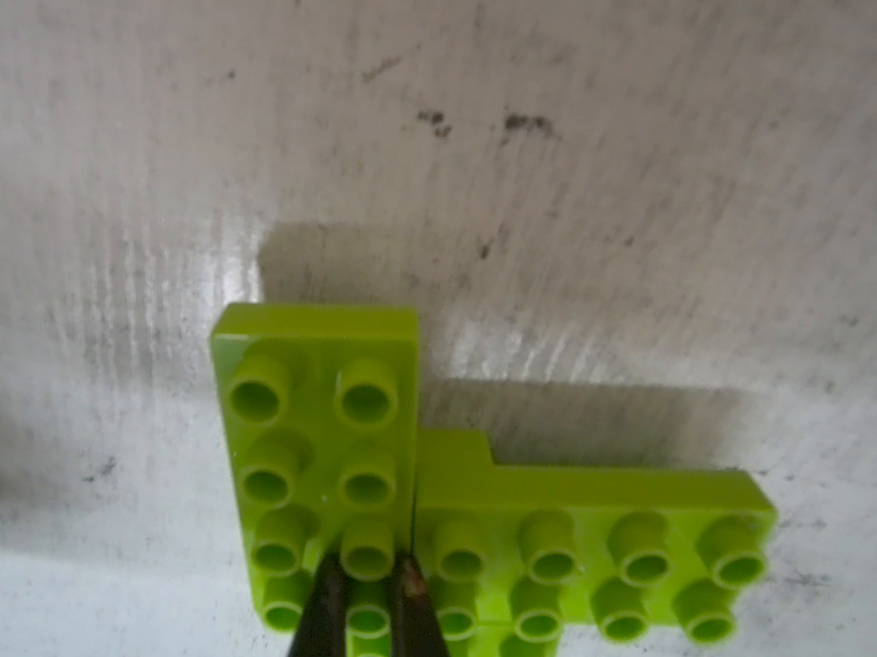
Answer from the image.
The distance from the camera to the lime-green lego plate at 618,549 comes out to 9 cm.
To bring the tool in line with the lime-green lego plate at 618,549, nudge it right.
In end-effector coordinates, the vertical delta from the gripper's pointing axis to the lime-green lego plate at 618,549 is 1 cm up.
